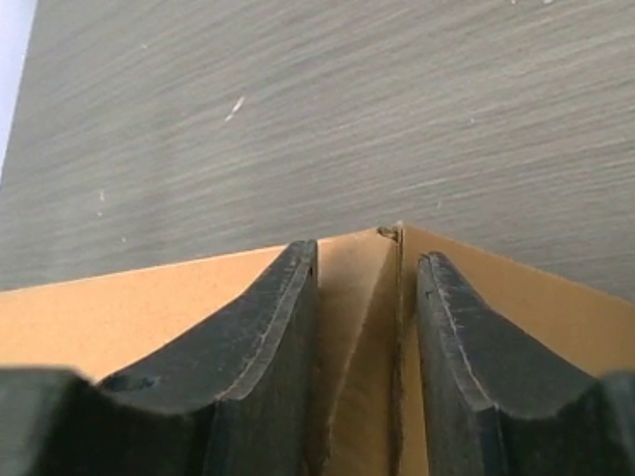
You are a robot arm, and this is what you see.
**Which is nearer in depth, the spot at (553, 219) or the box seen at (547, 314)?
[A] the spot at (553, 219)
[B] the box seen at (547, 314)**
[B] the box seen at (547, 314)

**Compute the depth of the spot at (265, 328) in camera coordinates.
[A] 10 centimeters
[B] 6 centimeters**
[A] 10 centimeters

**i need the depth for the spot at (323, 118)
[A] 102 centimeters
[B] 67 centimeters
[C] 44 centimeters**
[C] 44 centimeters

**Of the spot at (506, 246) and the spot at (226, 272), which sits deeper in the scene?
[A] the spot at (226, 272)
[B] the spot at (506, 246)**
[B] the spot at (506, 246)

**Could you check if the spot at (511, 236) is closer to the camera than 40 centimeters?
[A] No
[B] Yes**
[B] Yes

**Could you estimate how far the spot at (103, 328) is from the camera?
[A] 37 centimeters
[B] 20 centimeters**
[B] 20 centimeters

**How far is the box seen at (547, 314) away from the spot at (553, 219)?
[A] 13 centimeters
[B] 4 centimeters
[C] 23 centimeters
[D] 8 centimeters**
[A] 13 centimeters

